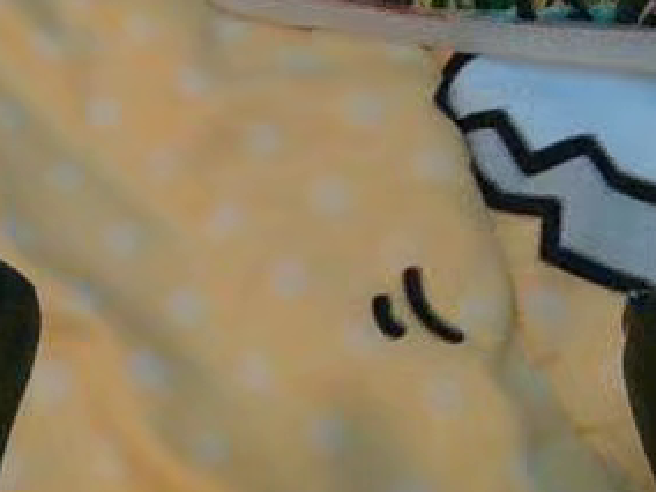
### I want to know how far the surface at <375, 264> is from the camera. I need it in inches. Tell me briefly.
Maybe 9.8 in.

### What's the range from the camera to the surface at <45, 220> (inches)? Tell me briefly.
Depth: 10.1 in.

### Camera-to-surface at <366, 72> range (inches)? Answer in a sentence.
I'd say 10.7 in.

### Please determine how far apart the surface at <45, 220> and the surface at <386, 354> are. I need it in inches. Tell me briefly.
Estimated: 4.0 in.

### Depth reading at the surface at <386, 354> (inches)? Tell me briefly.
Roughly 9.4 in from the viewpoint.

### Range to the surface at <507, 215> (inches)? Answer in a sentence.
It's about 10.0 in away.

### Need to know the nearer one: the surface at <209, 151> or the surface at <343, 490>. Tell me briefly.
The surface at <343, 490>, I think.

